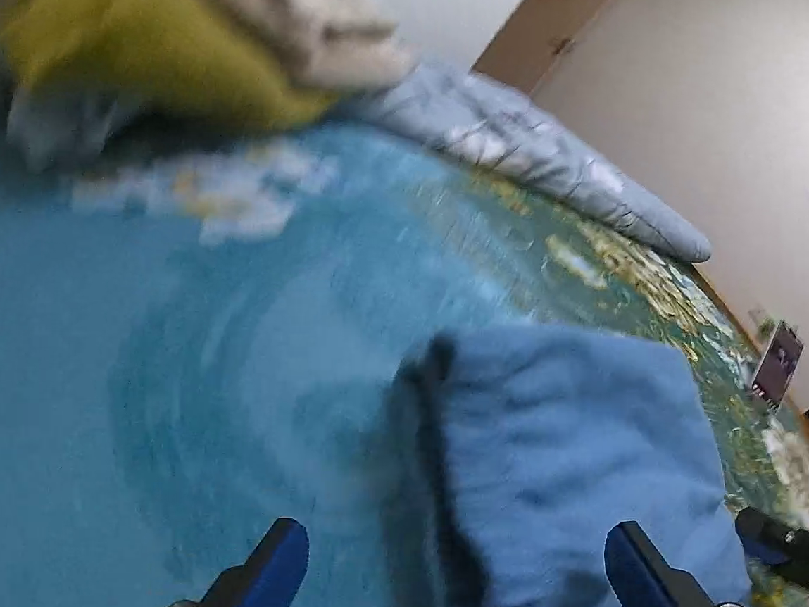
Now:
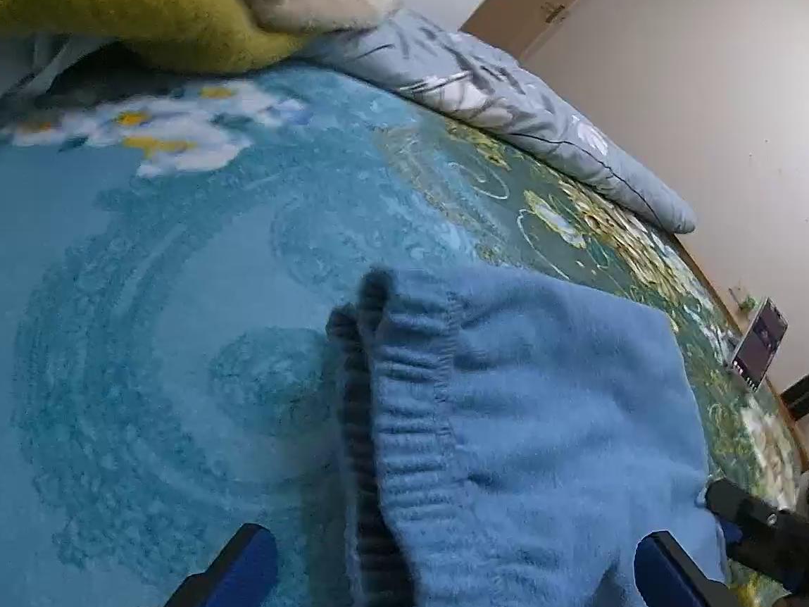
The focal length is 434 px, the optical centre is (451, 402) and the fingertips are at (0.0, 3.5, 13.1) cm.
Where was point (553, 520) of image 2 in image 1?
[589, 527]
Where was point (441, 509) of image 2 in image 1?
[499, 520]
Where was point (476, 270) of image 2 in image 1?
[517, 327]
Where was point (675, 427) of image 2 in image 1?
[692, 450]
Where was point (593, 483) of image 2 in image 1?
[621, 497]
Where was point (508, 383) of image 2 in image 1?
[548, 419]
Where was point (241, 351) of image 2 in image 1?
[319, 397]
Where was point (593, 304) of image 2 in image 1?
[616, 347]
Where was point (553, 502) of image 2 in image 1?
[589, 512]
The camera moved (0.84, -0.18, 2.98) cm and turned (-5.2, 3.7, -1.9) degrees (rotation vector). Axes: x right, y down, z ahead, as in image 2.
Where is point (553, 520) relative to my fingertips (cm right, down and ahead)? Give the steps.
Same point in image 1: (589, 527)
Lens distortion: too large to triangulate
Depth by eye ~ 12.1 cm
Right of the camera ~ 3.0 cm
Down from the camera ~ 3.4 cm
From the fingertips = (right, down, depth) - fingertips = (3.0, 3.4, 12.1) - (0.0, 3.5, 13.1) = (3.0, -0.1, -1.0) cm
Would closing now pinch that exact spot? maybe
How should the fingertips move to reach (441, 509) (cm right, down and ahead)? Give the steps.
Same point in image 1: (499, 520)
Lens distortion: too large to triangulate
Depth by eye ~ 10.1 cm
Right of the camera = (x - centre x) * depth / focal length = (441 - 451) * 10.1 / 434 = -0.2 cm
Down from the camera = (y - centre y) * depth / focal length = (509 - 402) * 10.1 / 434 = 2.5 cm
From the fingertips = (right, down, depth) - fingertips = (-0.2, 2.5, 10.1) - (0.0, 3.5, 13.1) = (-0.2, -1.0, -3.0) cm
Would closing now pinch that exact spot? maybe
